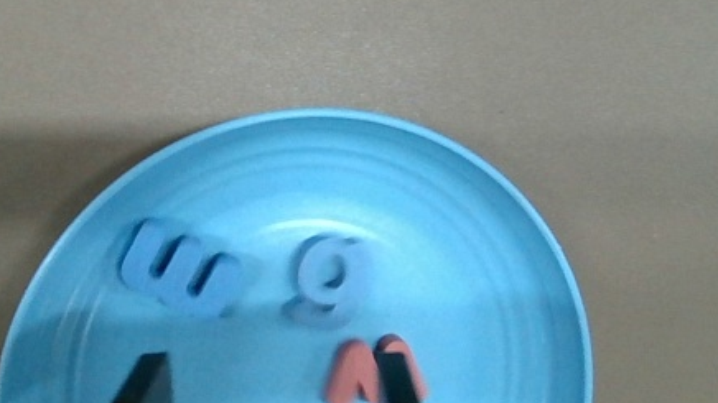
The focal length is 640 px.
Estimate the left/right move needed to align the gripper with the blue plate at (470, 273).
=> right: 6.8 cm
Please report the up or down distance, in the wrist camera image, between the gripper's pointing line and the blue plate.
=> up: 0.6 cm
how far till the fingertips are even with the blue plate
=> 6.9 cm
